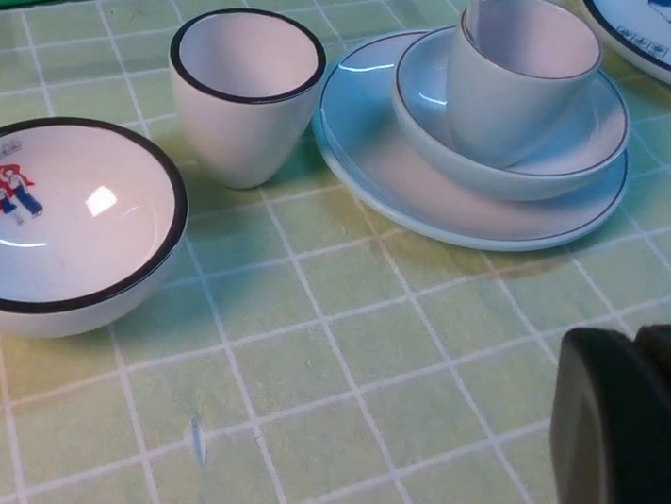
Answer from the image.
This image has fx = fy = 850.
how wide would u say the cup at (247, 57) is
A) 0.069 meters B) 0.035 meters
A
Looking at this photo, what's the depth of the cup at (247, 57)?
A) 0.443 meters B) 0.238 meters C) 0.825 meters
A
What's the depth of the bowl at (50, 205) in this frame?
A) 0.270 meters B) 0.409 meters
B
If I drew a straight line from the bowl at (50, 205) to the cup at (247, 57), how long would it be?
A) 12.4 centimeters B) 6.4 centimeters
A
